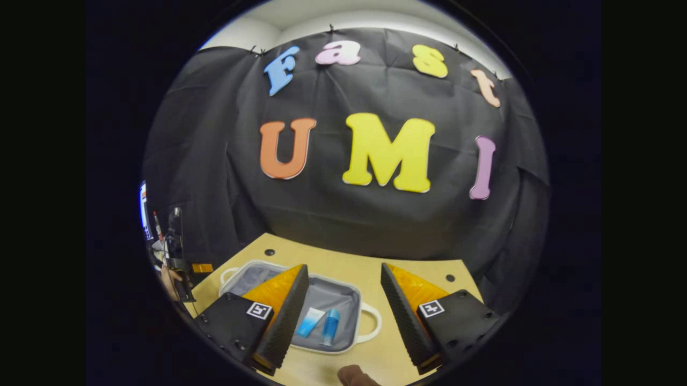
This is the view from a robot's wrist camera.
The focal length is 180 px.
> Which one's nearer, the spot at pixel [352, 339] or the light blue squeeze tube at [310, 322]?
The spot at pixel [352, 339]
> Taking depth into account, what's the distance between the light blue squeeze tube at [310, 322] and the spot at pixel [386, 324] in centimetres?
About 22.0 centimeters
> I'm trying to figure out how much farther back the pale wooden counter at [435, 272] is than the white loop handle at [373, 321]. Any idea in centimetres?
About 22.8 centimeters
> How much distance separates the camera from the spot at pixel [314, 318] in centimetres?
About 40.2 centimeters
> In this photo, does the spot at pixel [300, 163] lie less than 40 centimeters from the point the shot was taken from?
Nope
